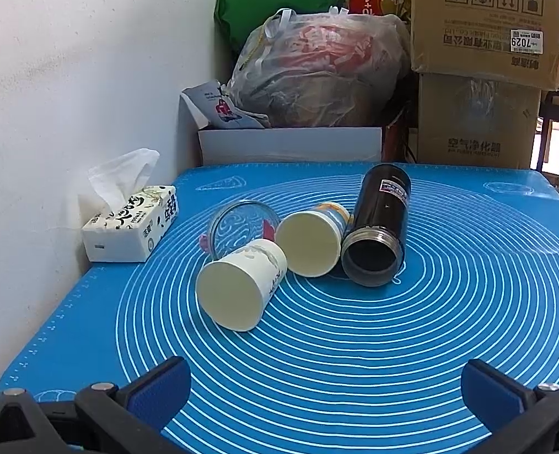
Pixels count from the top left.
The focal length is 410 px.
How far does the camera sit from the spot at pixel (201,125)? I need it in centimeters. Roughly is fine.
Answer:
85 cm
Camera distance of the white paper cup at (241,284)? I need it in centimeters. Roughly is fine.
Answer:
35 cm
From this vantage point, how far off is the black flask at (376,234)? I need it in centimeters. Roughly is fine.
Answer:
39 cm
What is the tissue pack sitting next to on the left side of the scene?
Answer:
The tissue pack is next to the white wall.
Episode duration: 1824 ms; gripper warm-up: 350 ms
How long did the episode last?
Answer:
The episode lasted 1824 ms.
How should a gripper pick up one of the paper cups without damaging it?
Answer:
Grip it gently around the side, since a paper cup can crush easily.
Give the depth of the tissue pack at (131,228) relative to the camera. I need it in centimeters. Roughly is fine.
Answer:
47 cm
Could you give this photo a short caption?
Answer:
Cups and a bottle lie on their sides on a blue mat patterned with white rings.
